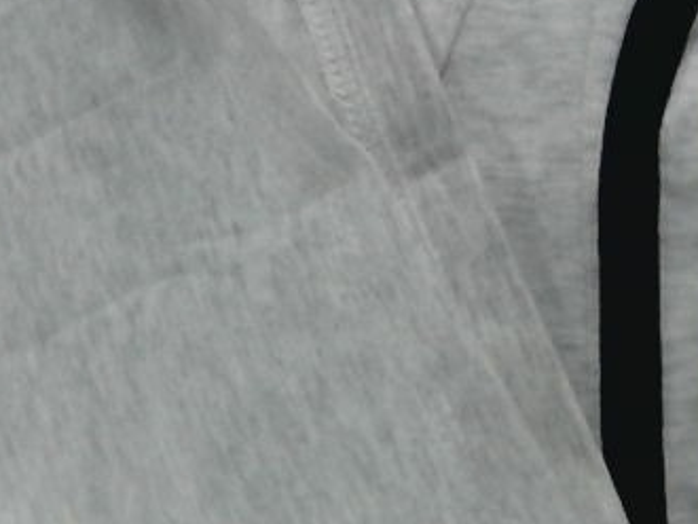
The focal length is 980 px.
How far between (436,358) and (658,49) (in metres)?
0.073

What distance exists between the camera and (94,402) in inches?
8.17

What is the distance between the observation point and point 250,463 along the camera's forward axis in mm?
198

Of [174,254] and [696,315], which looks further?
[174,254]

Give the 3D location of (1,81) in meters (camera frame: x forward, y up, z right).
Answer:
(0.216, 0.039, -0.074)

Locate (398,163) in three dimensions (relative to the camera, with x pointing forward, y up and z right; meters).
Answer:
(0.195, 0.020, 0.010)

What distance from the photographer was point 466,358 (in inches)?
7.34

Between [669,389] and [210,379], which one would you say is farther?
[210,379]

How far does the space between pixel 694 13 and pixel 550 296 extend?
6.0cm

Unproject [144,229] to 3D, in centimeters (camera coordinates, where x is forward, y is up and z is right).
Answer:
(20.7, 0.7, -4.2)

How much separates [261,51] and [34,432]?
91 mm

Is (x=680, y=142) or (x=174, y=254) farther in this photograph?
(x=174, y=254)

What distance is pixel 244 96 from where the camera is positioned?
0.203 m

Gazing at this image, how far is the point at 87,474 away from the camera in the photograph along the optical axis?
0.679 ft

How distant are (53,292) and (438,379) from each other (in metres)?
0.083

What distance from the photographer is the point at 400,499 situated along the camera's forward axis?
0.620ft

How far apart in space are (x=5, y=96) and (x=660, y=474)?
155 mm

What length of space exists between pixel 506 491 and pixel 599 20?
0.092 meters

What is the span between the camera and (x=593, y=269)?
182mm

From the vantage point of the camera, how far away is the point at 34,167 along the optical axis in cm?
21.3

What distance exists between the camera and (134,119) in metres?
0.208
